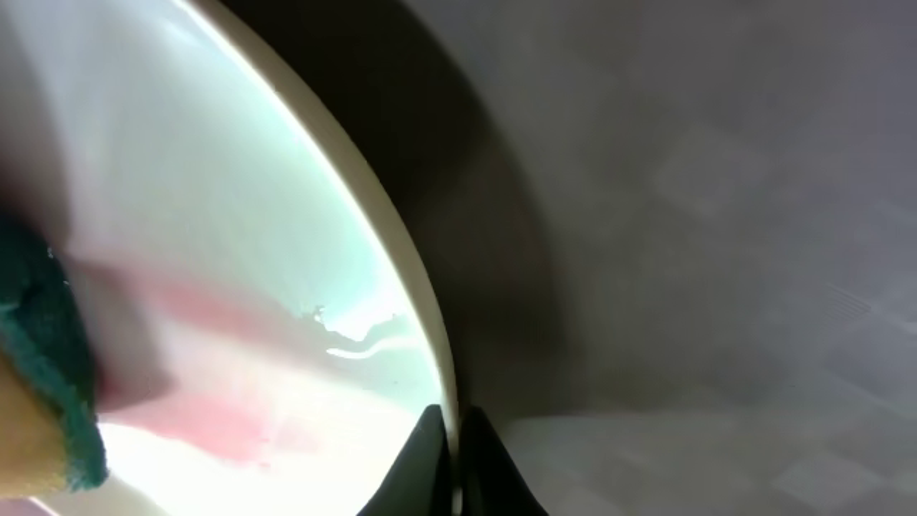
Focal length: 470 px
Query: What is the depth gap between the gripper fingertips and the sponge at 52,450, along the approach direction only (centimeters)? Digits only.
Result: 1.9
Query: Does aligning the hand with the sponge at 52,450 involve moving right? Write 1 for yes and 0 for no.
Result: 0
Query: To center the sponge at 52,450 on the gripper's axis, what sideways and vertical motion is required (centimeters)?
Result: left by 10.9, down by 2.9
